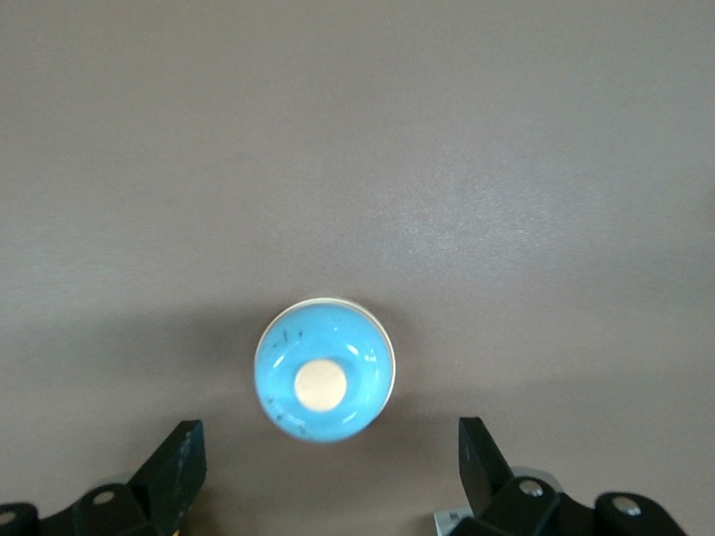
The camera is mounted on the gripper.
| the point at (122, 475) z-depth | 20.2 cm |
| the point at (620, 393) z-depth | 20.2 cm |
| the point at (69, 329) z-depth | 20.5 cm |
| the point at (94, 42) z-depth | 20.8 cm |
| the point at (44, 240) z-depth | 20.6 cm |
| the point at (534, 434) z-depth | 20.2 cm |
